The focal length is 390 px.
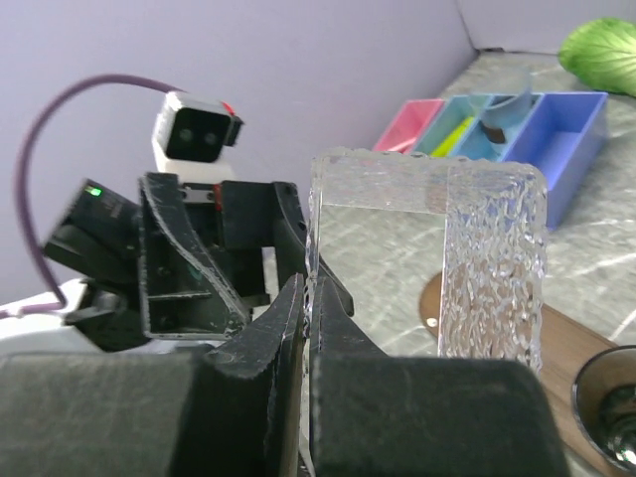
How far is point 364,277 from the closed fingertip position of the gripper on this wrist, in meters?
0.463

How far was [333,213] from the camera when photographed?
2.443 ft

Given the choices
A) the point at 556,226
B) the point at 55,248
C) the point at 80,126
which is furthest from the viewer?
the point at 80,126

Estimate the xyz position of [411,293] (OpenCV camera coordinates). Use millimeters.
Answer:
(120, 79, 542)

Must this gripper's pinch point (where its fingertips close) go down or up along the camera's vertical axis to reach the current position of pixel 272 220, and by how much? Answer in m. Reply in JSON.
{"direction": "up", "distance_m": 0.031}

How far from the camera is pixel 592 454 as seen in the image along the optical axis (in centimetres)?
32.0

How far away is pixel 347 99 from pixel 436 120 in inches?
7.72

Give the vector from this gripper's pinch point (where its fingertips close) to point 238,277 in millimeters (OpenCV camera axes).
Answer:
(-57, 11, 133)

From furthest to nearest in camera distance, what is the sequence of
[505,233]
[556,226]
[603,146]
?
[603,146]
[556,226]
[505,233]

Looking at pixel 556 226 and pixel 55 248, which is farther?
pixel 556 226

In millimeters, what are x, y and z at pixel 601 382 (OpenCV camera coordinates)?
(195, 103, 273)

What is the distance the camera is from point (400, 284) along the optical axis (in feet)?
1.837

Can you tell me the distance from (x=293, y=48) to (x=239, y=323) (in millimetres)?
597

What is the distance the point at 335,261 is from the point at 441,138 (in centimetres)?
26.9

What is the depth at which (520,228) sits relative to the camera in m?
0.144

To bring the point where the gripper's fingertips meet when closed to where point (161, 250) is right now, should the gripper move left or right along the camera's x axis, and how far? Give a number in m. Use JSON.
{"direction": "left", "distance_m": 0.094}

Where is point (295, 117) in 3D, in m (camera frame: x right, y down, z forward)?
(-0.054, -0.218, 0.717)

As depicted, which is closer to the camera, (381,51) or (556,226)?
(556,226)

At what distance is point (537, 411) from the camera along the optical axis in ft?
0.101

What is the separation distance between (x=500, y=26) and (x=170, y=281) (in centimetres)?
79.0

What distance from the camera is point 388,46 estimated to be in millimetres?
740

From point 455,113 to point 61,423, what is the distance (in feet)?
2.283

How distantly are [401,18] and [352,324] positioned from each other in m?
0.780

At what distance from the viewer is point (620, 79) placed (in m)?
0.510

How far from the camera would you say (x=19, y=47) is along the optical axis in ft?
1.656

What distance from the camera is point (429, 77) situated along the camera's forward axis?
810 millimetres

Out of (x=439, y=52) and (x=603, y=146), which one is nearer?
(x=603, y=146)
